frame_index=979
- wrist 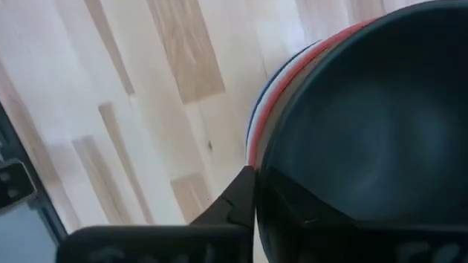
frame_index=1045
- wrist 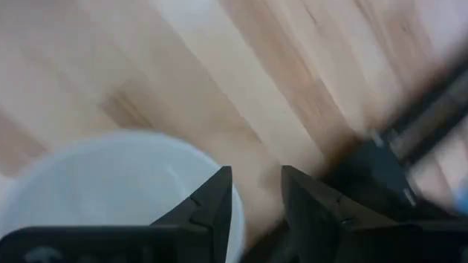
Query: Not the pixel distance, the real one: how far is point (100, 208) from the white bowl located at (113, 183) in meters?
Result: About 0.026m apart.
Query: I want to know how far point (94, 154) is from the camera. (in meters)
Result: It's about 0.202m away.
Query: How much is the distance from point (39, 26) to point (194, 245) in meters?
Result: Looks like 0.203m.
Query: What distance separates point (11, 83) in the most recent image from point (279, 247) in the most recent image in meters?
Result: Somewhere around 0.281m.
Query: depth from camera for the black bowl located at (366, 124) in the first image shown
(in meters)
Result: Looks like 0.158m.
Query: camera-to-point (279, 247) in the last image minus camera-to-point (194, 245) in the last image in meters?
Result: 0.215m more distance.
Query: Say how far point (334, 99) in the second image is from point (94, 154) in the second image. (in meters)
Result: Estimated: 0.238m.
